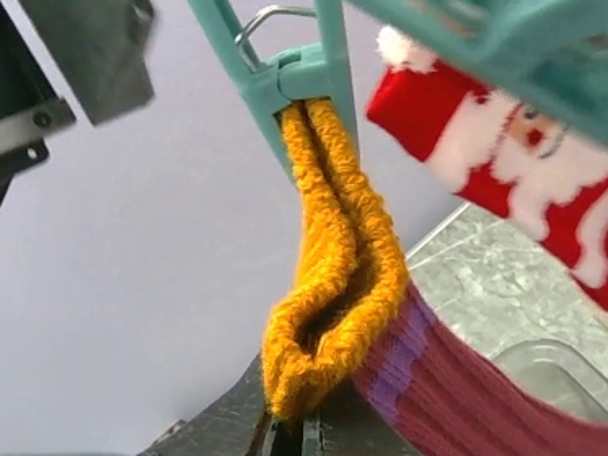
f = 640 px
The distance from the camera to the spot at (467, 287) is 25.7 in.
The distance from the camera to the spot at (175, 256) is 28.5 in.
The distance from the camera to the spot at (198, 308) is 29.9 in.
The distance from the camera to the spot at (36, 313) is 27.9 in.
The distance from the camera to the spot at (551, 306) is 22.4 in.
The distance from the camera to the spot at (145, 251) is 28.0 in.
